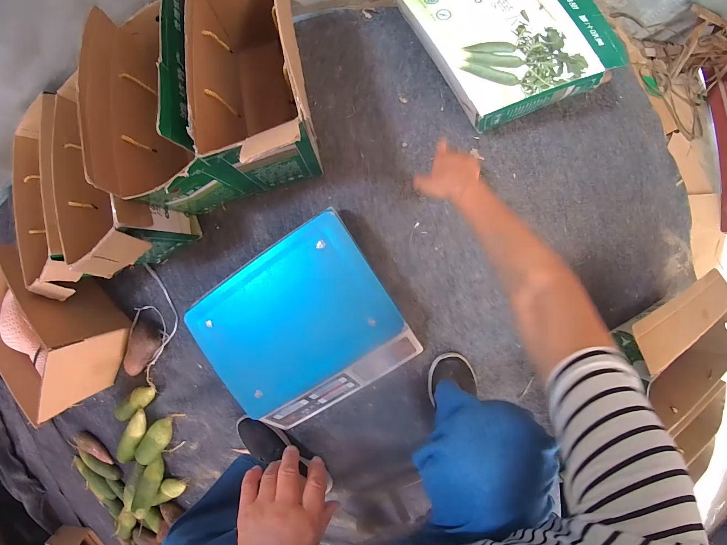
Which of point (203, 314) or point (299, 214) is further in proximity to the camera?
point (299, 214)

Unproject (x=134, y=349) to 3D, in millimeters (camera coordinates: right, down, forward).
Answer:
(-495, 161, 591)

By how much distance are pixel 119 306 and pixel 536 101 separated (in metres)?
0.978

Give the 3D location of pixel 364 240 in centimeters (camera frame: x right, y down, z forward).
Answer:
(0.2, -5.9, 62.7)

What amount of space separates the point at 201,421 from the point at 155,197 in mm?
498

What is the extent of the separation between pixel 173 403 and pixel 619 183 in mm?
1172

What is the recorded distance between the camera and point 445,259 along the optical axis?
0.624 meters

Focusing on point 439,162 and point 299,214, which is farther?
point 299,214

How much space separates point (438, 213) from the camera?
0.623 meters

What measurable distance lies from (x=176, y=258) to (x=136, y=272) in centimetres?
12.2

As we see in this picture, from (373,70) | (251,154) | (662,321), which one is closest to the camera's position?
(251,154)

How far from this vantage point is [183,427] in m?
0.661

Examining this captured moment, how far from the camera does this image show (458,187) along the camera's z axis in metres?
0.438

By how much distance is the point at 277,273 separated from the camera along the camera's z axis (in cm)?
53.0

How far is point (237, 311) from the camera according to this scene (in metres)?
0.539

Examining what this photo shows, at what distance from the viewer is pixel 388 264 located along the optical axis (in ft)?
2.041

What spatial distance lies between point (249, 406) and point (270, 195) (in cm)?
39.9

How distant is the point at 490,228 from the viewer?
1.238ft

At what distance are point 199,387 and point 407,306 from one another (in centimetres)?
48.8

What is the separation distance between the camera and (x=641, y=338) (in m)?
0.393

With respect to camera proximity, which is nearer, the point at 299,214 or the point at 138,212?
the point at 138,212

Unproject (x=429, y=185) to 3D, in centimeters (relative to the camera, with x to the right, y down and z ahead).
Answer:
(9.9, -13.1, 48.9)

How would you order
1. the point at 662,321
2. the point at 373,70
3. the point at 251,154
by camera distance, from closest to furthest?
the point at 251,154, the point at 662,321, the point at 373,70
